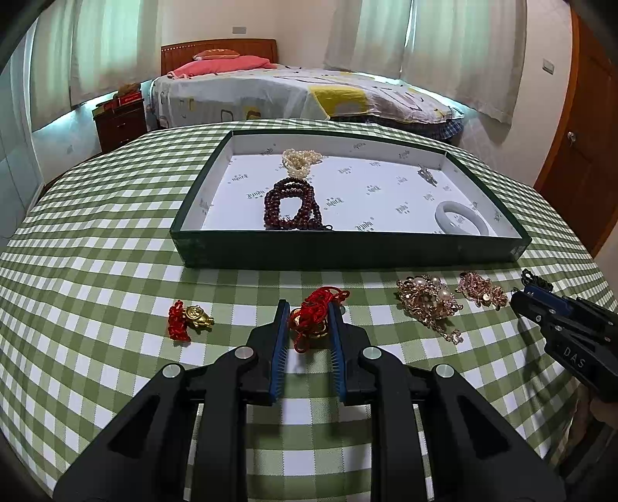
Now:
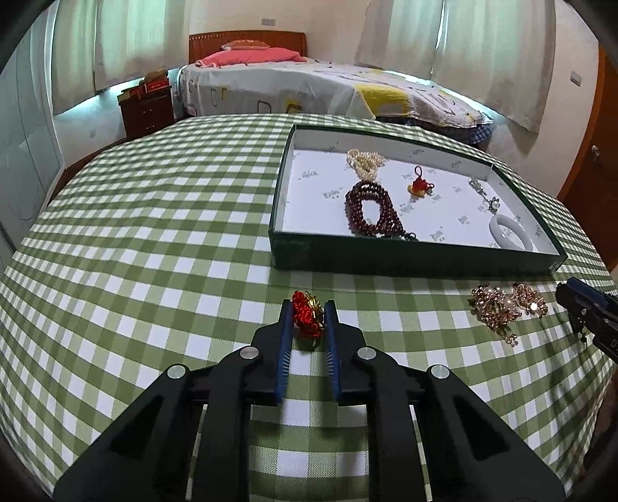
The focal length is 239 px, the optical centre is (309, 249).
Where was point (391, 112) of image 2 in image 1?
[348, 111]
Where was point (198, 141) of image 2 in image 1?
[150, 154]
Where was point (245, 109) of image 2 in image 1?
[210, 118]
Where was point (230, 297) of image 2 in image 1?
[147, 294]
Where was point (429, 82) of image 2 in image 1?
[398, 81]
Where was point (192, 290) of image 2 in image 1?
[120, 289]
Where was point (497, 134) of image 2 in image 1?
[469, 129]
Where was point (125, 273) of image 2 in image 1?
[74, 278]
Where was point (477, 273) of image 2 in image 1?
[411, 263]
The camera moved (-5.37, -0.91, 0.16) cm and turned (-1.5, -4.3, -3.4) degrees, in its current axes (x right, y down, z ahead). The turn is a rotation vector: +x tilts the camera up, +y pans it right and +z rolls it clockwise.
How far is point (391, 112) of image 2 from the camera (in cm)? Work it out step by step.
Same point in image 1: (348, 111)
Lens distortion: too large to triangulate
Depth ≈ 55.6 cm
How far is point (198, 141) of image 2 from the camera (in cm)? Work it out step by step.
Same point in image 1: (150, 154)
Lens distortion: too large to triangulate
Depth ≈ 31.8 cm
